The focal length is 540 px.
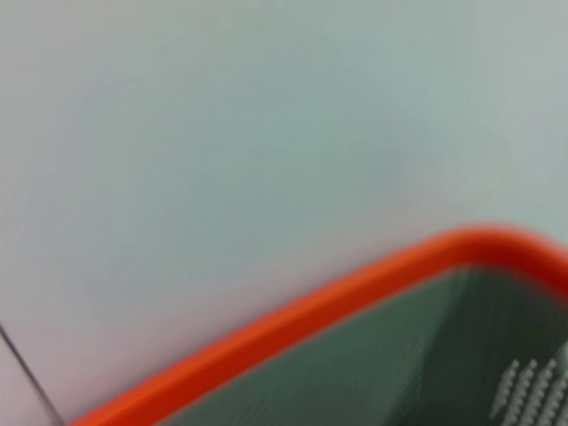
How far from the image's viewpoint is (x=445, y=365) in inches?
14.83

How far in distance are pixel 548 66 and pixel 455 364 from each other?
20.1 centimetres

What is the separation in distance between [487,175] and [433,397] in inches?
6.56

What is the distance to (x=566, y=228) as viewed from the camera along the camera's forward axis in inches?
16.17

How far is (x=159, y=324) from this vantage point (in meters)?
0.279

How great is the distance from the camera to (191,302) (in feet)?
0.923

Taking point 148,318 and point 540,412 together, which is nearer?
point 148,318

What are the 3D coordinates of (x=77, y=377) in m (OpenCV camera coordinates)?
(-0.102, 0.082, 0.277)

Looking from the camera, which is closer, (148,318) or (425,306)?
(148,318)

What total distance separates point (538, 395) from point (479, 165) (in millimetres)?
150

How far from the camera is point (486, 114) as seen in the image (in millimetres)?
311

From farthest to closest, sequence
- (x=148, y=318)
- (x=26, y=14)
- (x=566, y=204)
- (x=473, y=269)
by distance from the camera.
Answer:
(x=566, y=204)
(x=473, y=269)
(x=148, y=318)
(x=26, y=14)

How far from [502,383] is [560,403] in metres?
0.039

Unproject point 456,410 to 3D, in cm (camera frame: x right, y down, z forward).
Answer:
(13.3, 14.5, 40.6)

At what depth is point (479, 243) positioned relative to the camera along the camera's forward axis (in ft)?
1.057

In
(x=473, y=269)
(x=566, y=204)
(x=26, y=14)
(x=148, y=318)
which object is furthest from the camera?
(x=566, y=204)

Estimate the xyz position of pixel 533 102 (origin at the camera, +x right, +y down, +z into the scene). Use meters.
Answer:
(0.151, -0.068, 0.324)

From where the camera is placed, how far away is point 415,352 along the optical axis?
0.357 metres

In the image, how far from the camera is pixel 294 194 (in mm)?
276

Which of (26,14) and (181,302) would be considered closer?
(26,14)

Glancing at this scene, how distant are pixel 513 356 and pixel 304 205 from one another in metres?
0.175

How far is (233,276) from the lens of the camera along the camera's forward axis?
286mm

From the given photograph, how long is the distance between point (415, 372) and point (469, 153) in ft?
0.498
